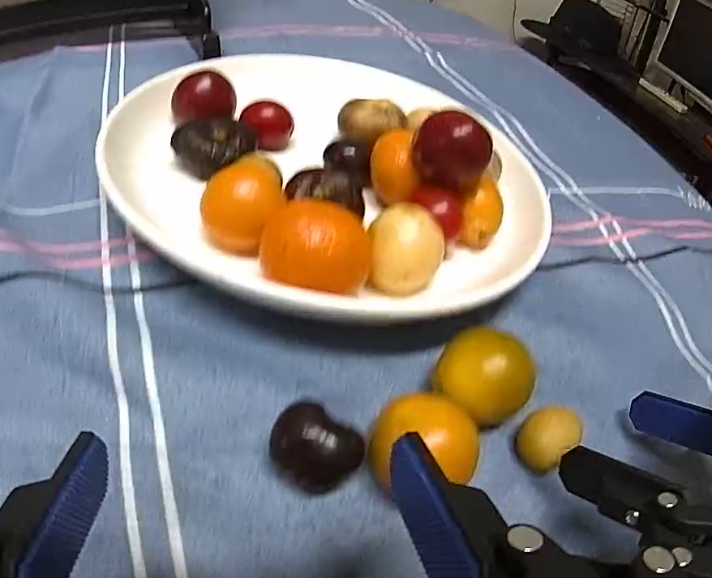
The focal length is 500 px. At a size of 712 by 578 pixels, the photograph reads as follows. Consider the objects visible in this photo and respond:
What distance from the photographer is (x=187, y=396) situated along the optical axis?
0.175 meters

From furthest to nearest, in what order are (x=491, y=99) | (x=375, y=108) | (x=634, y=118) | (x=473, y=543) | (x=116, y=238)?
(x=634, y=118) > (x=491, y=99) > (x=375, y=108) > (x=116, y=238) > (x=473, y=543)

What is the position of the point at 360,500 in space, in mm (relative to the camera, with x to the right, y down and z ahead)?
(4, 73, 164)

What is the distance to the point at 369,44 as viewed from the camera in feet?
1.534

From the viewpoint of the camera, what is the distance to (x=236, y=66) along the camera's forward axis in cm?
32.5

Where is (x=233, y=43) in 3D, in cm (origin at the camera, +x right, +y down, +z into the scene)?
(-10.9, -24.2, 43.6)

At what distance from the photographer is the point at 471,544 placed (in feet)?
0.260

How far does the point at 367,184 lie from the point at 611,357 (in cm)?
16.5

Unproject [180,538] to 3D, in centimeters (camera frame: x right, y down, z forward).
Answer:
(-5.3, 8.1, 13.8)

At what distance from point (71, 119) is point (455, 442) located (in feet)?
1.052

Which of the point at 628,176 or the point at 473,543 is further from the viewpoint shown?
the point at 628,176

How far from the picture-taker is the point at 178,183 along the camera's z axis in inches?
10.02

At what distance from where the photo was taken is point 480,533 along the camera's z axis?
0.082 metres

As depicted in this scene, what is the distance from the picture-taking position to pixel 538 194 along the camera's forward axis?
0.276 m

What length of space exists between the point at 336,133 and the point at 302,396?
20.1cm

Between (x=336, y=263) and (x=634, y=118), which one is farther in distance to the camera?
(x=634, y=118)

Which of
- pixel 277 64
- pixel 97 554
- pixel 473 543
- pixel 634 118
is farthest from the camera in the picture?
pixel 634 118

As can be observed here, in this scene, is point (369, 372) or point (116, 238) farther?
point (116, 238)

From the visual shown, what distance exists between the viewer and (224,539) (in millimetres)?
142

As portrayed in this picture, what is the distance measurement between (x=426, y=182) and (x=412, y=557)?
0.561 ft

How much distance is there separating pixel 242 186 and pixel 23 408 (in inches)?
5.08

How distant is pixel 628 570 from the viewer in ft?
0.237

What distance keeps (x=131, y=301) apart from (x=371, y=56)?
0.356m
